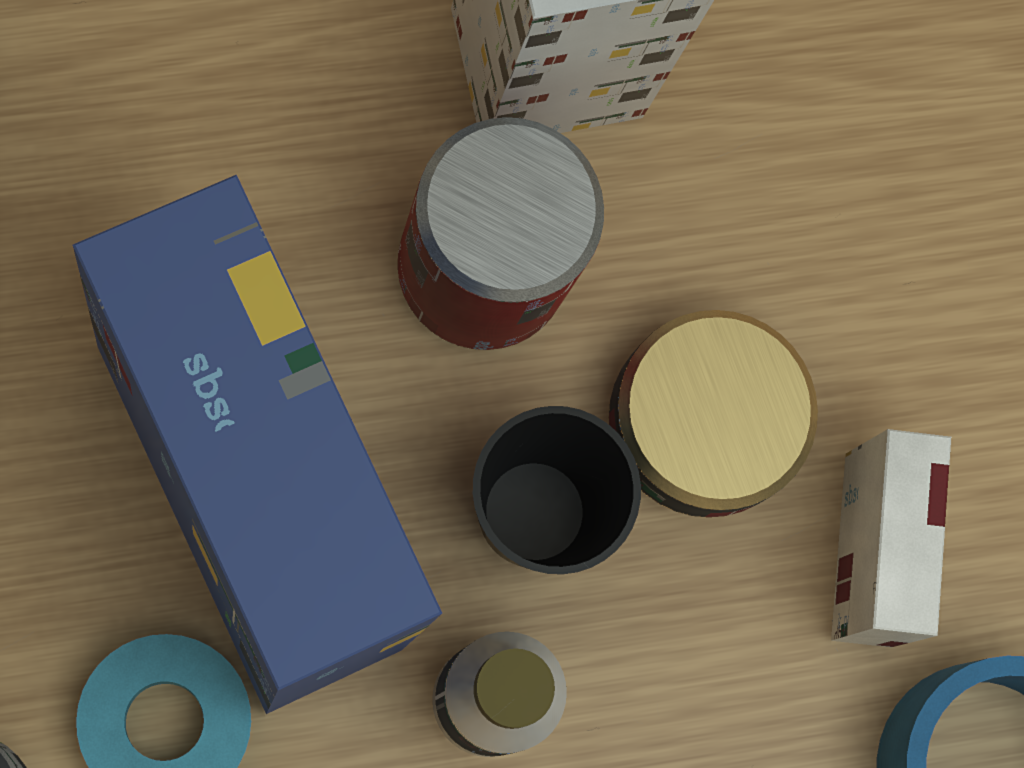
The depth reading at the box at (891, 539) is 101.0cm.
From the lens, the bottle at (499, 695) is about 95.5cm away.
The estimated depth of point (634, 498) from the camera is 99.6cm.
